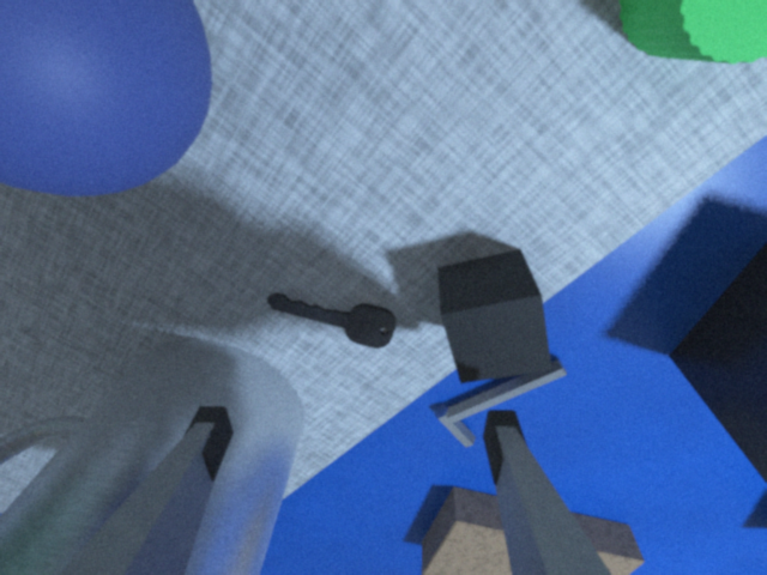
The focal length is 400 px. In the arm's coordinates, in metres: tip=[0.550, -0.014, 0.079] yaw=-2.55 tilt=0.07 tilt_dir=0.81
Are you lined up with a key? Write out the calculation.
Key: at (354, 321)
Going straight down, the gripper lands at: (372, 332)
Gap right in the picture ≈ -0.007 m
Gap up in the picture ≈ 0.005 m
Picture right, in the arm's axes = (cos(yaw), sin(yaw)) = (cos(-2.55), sin(-2.55)) = (-0.830, -0.558)
Picture up, in the arm's axes = (-sin(yaw), cos(yaw)) = (0.558, -0.830)
Move = gap right × picture right + gap up × picture up = -0.007 × (-0.830, -0.558) + 0.005 × (0.558, -0.830) = (0.009, 0.000) m
Target = tip + move = (0.550, -0.014) + (0.009, 0.000) = (0.559, -0.014) m
Distance to move = √(0.009² + 0.000²) = 0.009 m
Lined up (within 0.02 m)? 0.009 < 0.02, so yes
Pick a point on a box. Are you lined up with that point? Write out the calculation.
Box: at (482, 543)
Going straight down, the gripper lands at: (372, 332)
Gap right in the picture ≈ 0.060 m
Gap up in the picture ≈ -0.127 m
Picture right, in the arm's axes = (cos(yaw), sin(yaw)) = (cos(-2.55), sin(-2.55)) = (-0.830, -0.558)
Picture up, in the arm's axes = (-sin(yaw), cos(yaw)) = (0.558, -0.830)
Move = gap right × picture right + gap up × picture up = 0.060 × (-0.830, -0.558) + (-0.127) × (0.558, -0.830) = (-0.121, 0.072) m
Target = tip + move = (0.550, -0.014) + (-0.121, 0.072) = (0.429, 0.058) m
Distance to move = √((-0.121)² + 0.072²) = 0.141 m
Lined up (within 0.02 m)? 0.141 ≥ 0.02, so no
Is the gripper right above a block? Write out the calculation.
Block: at (494, 318)
Going straight down, the gripper lands at: (372, 332)
Gap right in the picture ≈ 0.042 m
Gap up in the picture ≈ 0.030 m
Picture right, in the arm's axes = (cos(yaw), sin(yaw)) = (cos(-2.55), sin(-2.55)) = (-0.830, -0.558)
Picture up, in the arm's axes = (-sin(yaw), cos(yaw)) = (0.558, -0.830)
Move = gap right × picture right + gap up × picture up = 0.042 × (-0.830, -0.558) + 0.030 × (0.558, -0.830) = (-0.018, -0.048) m
Target = tip + move = (0.550, -0.014) + (-0.018, -0.048) = (0.532, -0.062) m
Distance to move = √((-0.018)² + (-0.048)²) = 0.051 m
Lined up (within 0.02 m)? 0.051 ≥ 0.02, so no
